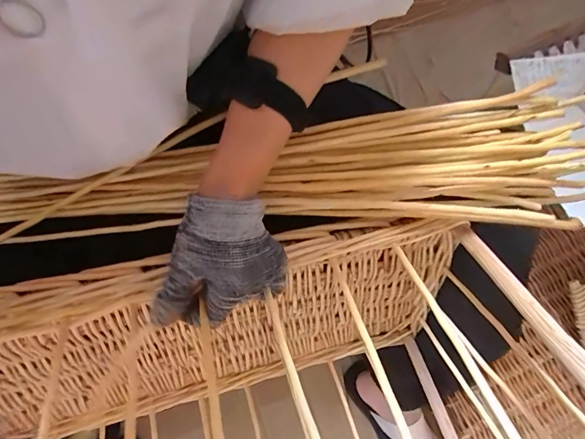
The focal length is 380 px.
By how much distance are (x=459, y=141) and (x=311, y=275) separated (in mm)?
195

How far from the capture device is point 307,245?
366 millimetres

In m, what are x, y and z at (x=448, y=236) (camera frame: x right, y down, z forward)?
(0.159, 0.017, 0.401)

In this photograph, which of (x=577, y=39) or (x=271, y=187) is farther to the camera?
(x=577, y=39)

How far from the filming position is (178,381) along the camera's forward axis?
48.2 centimetres

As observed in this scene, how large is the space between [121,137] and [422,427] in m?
0.682

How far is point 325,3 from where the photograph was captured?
0.279 meters

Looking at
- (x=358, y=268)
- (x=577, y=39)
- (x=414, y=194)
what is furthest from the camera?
(x=577, y=39)

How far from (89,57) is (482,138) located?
327mm

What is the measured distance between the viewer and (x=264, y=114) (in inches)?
11.25

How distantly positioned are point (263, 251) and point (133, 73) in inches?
6.20

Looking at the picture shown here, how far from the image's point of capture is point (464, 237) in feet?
1.220

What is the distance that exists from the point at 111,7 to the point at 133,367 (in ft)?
1.302

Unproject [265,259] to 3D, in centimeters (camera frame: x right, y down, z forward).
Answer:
(-2.2, 3.3, 30.5)

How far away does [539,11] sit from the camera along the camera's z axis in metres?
0.807

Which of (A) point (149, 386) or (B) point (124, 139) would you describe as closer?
(B) point (124, 139)

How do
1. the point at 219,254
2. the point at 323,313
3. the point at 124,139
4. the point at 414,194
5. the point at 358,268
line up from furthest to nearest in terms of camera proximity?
the point at 323,313 > the point at 358,268 > the point at 414,194 > the point at 219,254 > the point at 124,139

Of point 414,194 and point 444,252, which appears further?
point 444,252

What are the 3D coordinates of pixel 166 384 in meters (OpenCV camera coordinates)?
(-0.162, 0.212, 0.478)

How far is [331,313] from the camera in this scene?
1.600 feet

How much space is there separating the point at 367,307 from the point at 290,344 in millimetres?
113

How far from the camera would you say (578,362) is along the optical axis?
10.85 inches

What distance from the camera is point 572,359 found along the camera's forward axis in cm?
27.9
